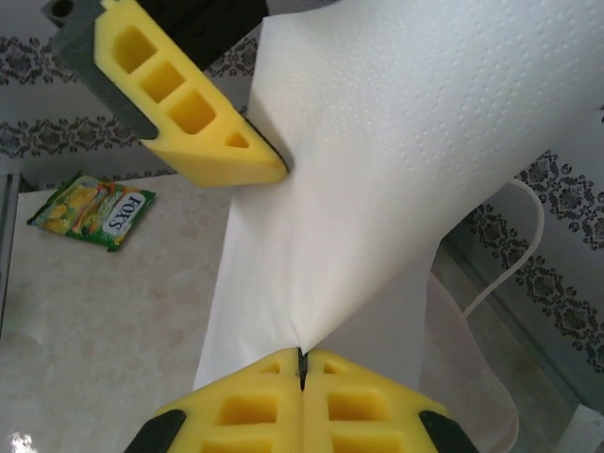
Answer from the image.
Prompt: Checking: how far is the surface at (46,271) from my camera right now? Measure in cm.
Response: 54.5 cm.

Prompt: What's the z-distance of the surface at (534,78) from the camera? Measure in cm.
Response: 7.0 cm.

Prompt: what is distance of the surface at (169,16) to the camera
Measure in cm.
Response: 13.7 cm.

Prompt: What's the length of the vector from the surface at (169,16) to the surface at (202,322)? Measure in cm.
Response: 45.3 cm.

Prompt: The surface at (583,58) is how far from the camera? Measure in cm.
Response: 6.8 cm.

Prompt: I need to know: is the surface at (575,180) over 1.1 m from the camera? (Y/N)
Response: N.

